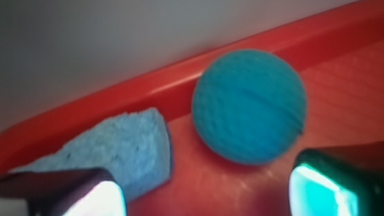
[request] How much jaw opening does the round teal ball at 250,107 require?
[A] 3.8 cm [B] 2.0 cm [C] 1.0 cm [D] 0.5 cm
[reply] [A]
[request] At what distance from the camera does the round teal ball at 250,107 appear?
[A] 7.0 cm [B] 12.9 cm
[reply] [A]
